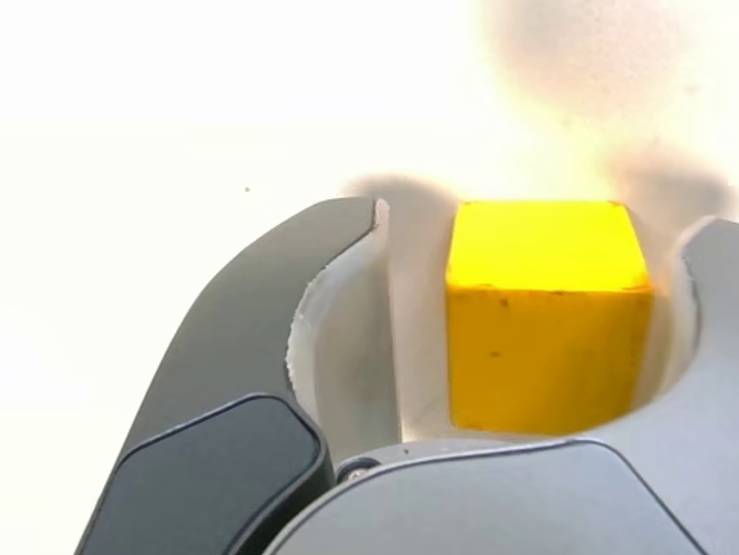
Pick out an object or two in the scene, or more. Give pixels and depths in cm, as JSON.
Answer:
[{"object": "yellow cube", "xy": [545, 313], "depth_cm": 11.5}]

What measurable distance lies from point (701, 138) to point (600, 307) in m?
0.052

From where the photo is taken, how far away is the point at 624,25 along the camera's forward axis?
122 mm

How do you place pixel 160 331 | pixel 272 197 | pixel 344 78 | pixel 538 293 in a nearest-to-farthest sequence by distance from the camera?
1. pixel 538 293
2. pixel 344 78
3. pixel 272 197
4. pixel 160 331

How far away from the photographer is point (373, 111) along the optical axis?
143 mm

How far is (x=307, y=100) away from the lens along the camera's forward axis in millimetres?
144

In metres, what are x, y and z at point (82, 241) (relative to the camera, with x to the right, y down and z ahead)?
(-0.087, -0.011, 0.182)

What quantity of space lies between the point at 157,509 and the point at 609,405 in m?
0.092

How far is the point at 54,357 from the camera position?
20.9 centimetres

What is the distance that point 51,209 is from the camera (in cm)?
17.8

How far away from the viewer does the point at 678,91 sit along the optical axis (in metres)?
0.127

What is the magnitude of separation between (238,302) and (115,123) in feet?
0.312

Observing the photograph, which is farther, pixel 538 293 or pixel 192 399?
pixel 538 293

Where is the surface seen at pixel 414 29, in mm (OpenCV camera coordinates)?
(10, -55, 131)

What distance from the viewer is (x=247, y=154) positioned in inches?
6.10

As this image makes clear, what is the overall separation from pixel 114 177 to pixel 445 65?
0.097 m

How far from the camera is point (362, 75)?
139 millimetres

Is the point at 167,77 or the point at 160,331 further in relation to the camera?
the point at 160,331
